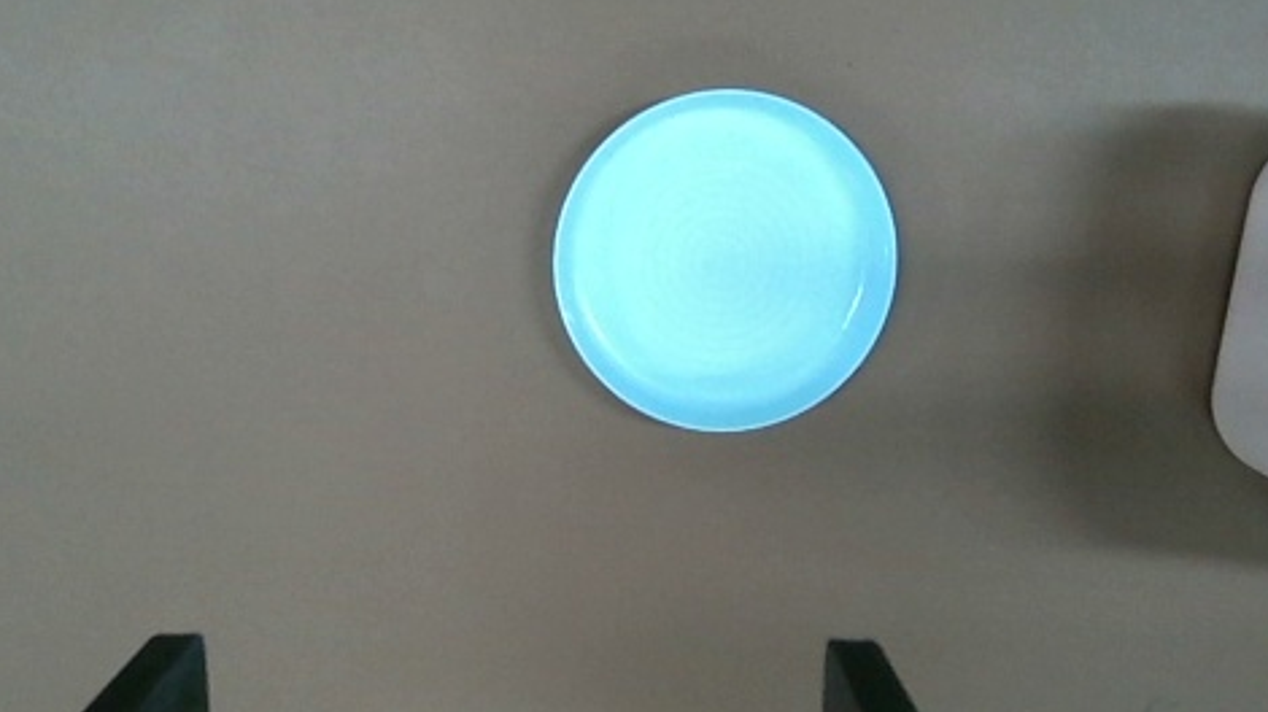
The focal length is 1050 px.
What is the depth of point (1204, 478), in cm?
60.3
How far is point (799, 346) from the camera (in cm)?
58.6
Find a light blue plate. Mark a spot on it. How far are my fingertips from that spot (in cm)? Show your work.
Where the fingertips would meet: at (514, 698), depth ~ 16.4 cm
Light blue plate: at (724, 244), depth ~ 58.0 cm
Ahead = object depth - fingertip depth = 58.0 - 16.4 = 41.6 cm
Right of the fingertips ~ 9.0 cm
Down from the fingertips ~ -9.5 cm
Distance = sqrt(ahead**2 + right**2 + down**2) = sqrt(41.6**2 + 9.0**2 + (-9.5)**2) = 43.6 cm
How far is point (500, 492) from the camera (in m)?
0.60
